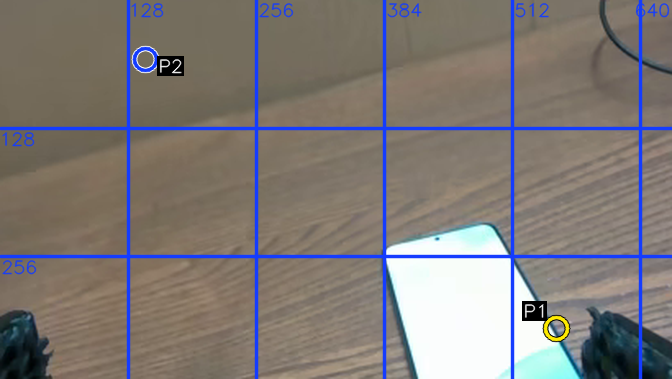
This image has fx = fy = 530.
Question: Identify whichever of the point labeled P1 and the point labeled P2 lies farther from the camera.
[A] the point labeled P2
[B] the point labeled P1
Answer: [A]

